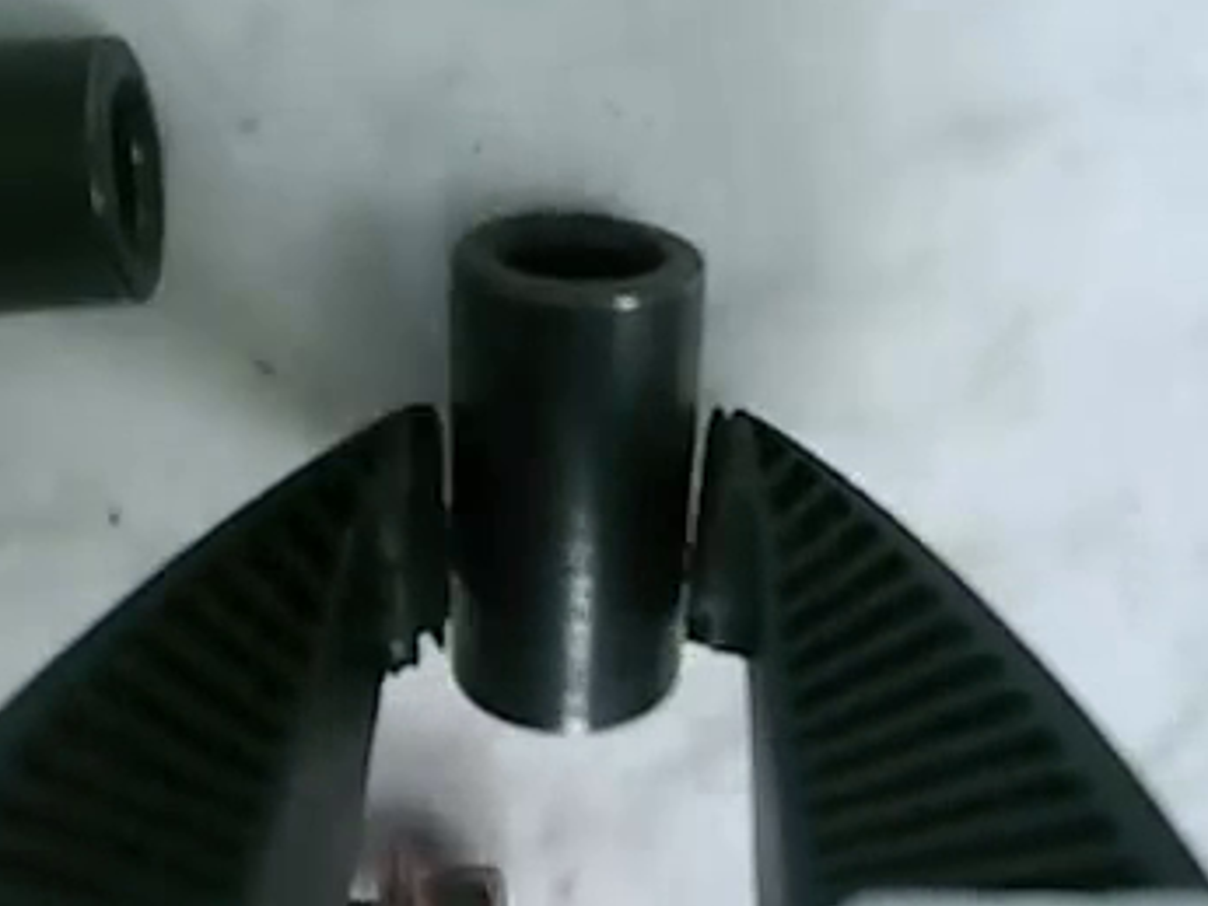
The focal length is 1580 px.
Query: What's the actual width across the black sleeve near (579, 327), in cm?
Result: About 1.9 cm.
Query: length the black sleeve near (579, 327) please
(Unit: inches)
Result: Looks like 1.7 in.
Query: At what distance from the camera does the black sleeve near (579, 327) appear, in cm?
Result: Approximately 11.6 cm.
